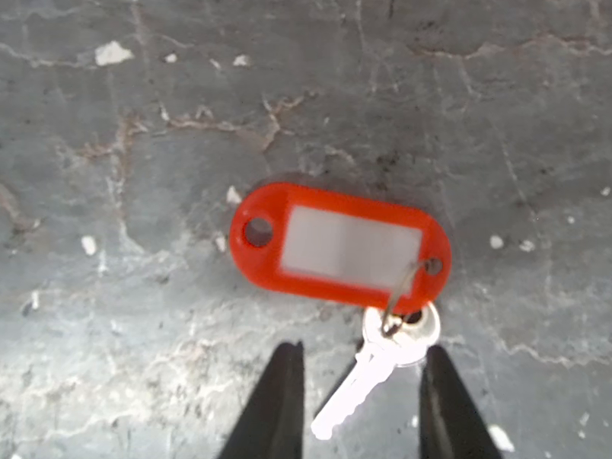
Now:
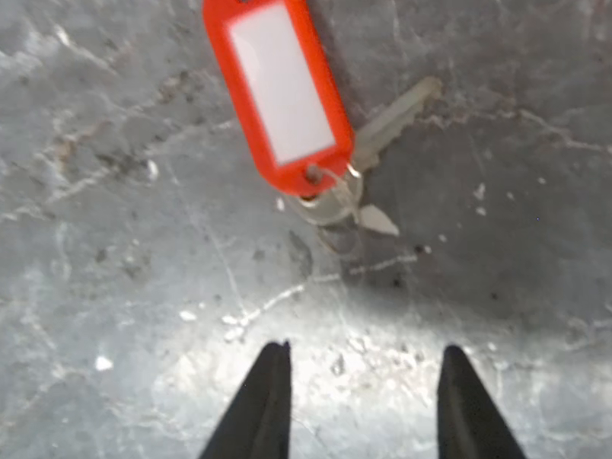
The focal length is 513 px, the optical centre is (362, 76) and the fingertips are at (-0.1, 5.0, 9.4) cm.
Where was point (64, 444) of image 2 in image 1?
out of view
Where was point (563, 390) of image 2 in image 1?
out of view
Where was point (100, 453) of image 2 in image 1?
out of view
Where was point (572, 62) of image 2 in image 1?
out of view
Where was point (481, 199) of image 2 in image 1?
[584, 425]
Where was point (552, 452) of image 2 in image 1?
out of view
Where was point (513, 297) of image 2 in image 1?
out of view
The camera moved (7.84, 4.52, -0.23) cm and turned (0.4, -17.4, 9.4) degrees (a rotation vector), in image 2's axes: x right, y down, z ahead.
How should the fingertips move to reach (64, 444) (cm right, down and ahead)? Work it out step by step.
Match in image 1: out of view, so can't triangulate
Depth by eye ≈ 12.9 cm
Right of the camera ≈ -7.5 cm
Down from the camera ≈ 8.7 cm
From the fingertips = (right, down, depth) - fingertips = (-7.5, 8.7, 12.9) - (-0.1, 5.0, 9.4) = (-7.4, 3.7, 3.5) cm
Between the fingers? no
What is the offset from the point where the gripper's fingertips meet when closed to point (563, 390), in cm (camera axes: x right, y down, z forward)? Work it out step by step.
Match in image 1: out of view, so can't triangulate
Depth by eye ≈ 10.6 cm
Right of the camera ≈ 4.2 cm
Down from the camera ≈ 6.1 cm
From the fingertips = (right, down, depth) - fingertips = (4.2, 6.1, 10.6) - (-0.1, 5.0, 9.4) = (4.3, 1.1, 1.2) cm
Between the fingers? maybe
